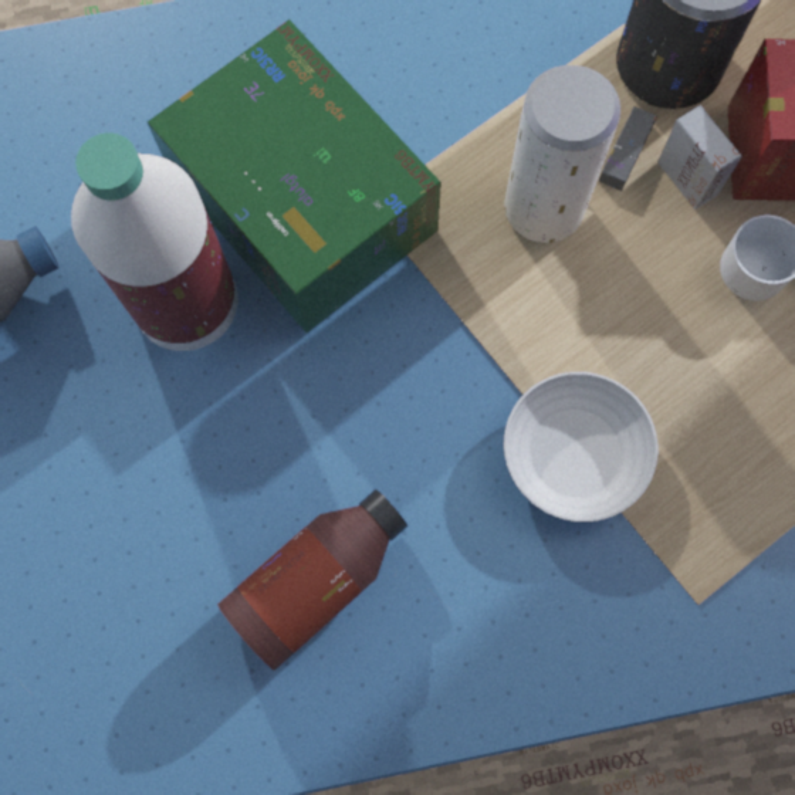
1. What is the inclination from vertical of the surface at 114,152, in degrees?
About 90°.
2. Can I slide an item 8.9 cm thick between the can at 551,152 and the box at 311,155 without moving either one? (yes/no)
No.
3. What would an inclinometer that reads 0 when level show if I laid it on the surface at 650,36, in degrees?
About 90°.
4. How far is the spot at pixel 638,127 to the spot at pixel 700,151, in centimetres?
About 6.4 cm.
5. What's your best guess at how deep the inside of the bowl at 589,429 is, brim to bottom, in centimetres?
About 2.2 cm.
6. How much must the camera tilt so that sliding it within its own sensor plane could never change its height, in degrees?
About 15°.
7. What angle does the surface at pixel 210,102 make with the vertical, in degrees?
About 90°.
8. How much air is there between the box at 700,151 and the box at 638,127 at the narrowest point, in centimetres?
About 1.3 cm.
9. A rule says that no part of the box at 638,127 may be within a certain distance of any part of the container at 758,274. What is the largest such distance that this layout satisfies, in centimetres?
About 7.8 cm.
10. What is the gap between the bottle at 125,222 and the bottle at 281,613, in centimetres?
About 13.8 cm.
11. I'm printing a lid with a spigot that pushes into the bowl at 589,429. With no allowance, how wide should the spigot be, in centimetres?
About 9.0 cm.
